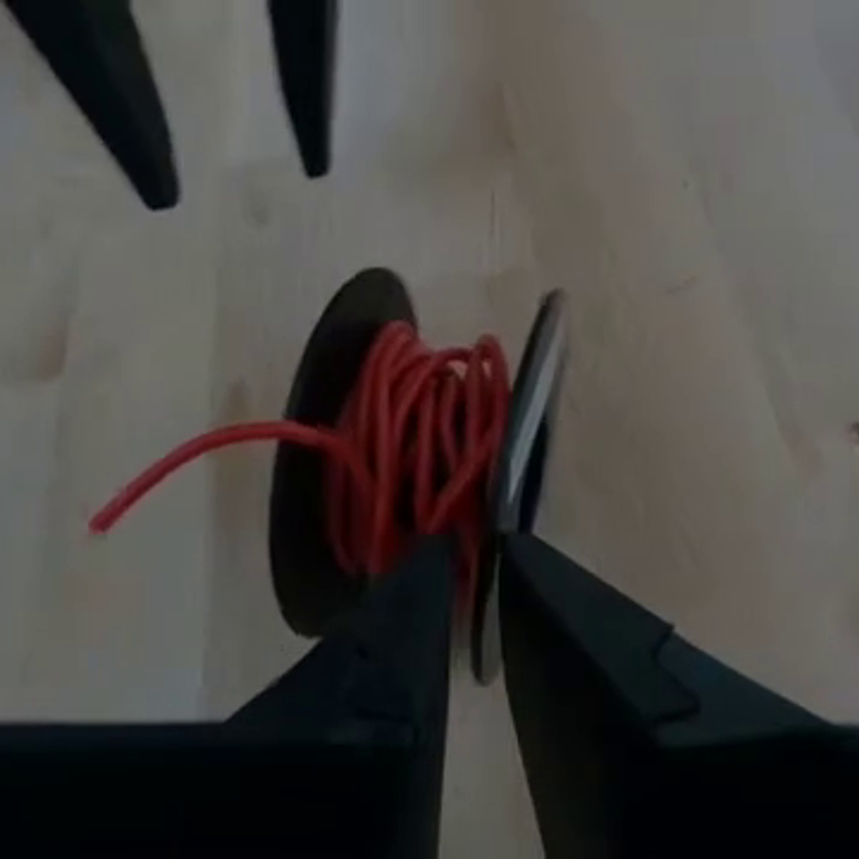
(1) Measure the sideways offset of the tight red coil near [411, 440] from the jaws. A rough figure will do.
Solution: left: 9 millimetres
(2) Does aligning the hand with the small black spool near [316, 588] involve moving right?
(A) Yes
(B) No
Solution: (B) No
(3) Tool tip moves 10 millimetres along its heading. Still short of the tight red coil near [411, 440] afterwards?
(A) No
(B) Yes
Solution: (B) Yes
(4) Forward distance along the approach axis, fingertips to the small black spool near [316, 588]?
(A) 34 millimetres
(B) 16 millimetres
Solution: (B) 16 millimetres
